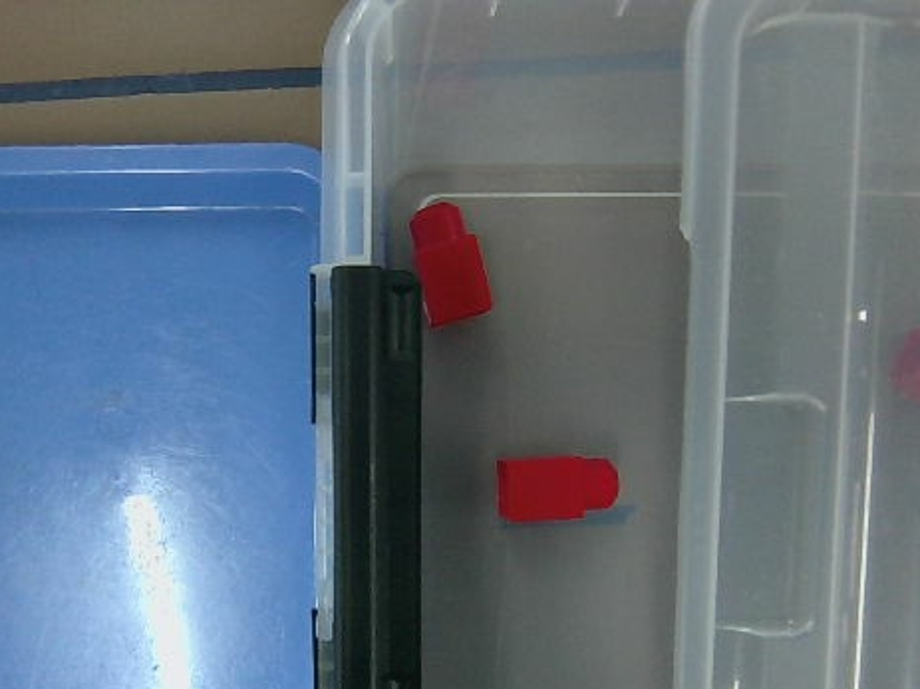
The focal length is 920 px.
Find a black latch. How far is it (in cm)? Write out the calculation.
Location: (374, 298)
Endpoints: (334, 519), (418, 519)
Size in pixels = 418 − 334 = 84 px
True size ≈ 3.1 cm
Depth = focal length × true size / size in pixels = 920 × 3.1 / 84 = 34.0 cm
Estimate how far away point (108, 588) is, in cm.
49.9
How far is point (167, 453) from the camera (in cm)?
49.3
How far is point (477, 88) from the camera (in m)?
0.476
